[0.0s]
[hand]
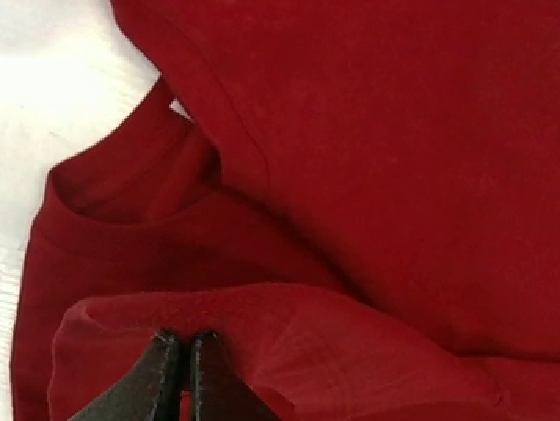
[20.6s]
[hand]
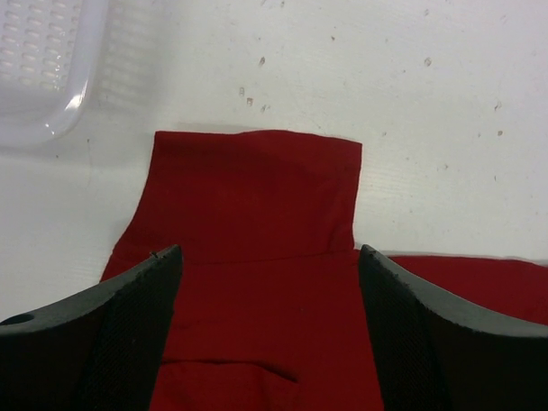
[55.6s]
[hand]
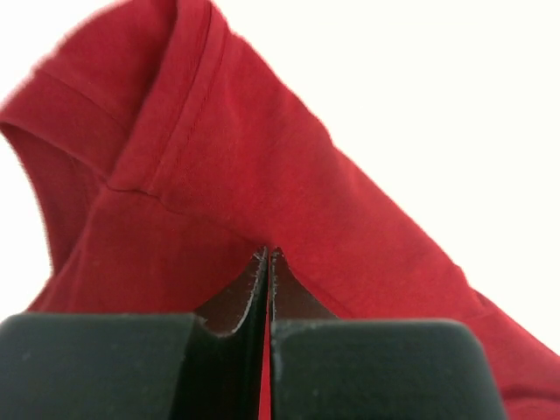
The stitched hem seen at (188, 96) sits 12.8 centimeters from the camera.
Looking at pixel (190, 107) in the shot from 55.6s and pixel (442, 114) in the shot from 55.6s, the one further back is pixel (442, 114) in the shot from 55.6s.
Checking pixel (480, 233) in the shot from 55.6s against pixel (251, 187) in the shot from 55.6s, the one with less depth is pixel (251, 187) in the shot from 55.6s.
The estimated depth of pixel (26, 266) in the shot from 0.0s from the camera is 27.4 centimeters.
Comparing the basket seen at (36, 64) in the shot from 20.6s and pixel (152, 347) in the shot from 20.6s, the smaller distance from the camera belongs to pixel (152, 347) in the shot from 20.6s.
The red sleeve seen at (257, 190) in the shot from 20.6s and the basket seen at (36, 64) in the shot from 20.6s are 20.9 centimeters apart.
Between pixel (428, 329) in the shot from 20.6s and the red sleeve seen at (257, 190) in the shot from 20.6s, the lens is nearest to pixel (428, 329) in the shot from 20.6s.
